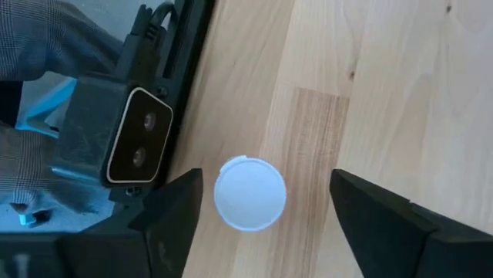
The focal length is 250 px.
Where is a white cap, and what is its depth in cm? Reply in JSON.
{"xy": [250, 188], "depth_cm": 9.2}
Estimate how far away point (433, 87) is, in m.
0.16
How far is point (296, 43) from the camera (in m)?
0.16
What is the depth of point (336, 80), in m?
0.16
